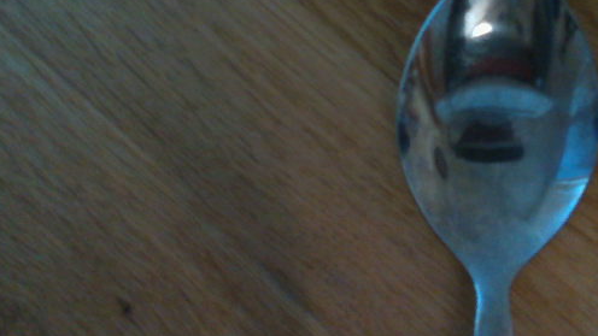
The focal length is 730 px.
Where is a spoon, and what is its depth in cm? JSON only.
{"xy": [499, 117], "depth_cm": 15.0}
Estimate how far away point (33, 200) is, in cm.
17.1
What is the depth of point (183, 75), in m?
0.177
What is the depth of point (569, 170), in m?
0.152
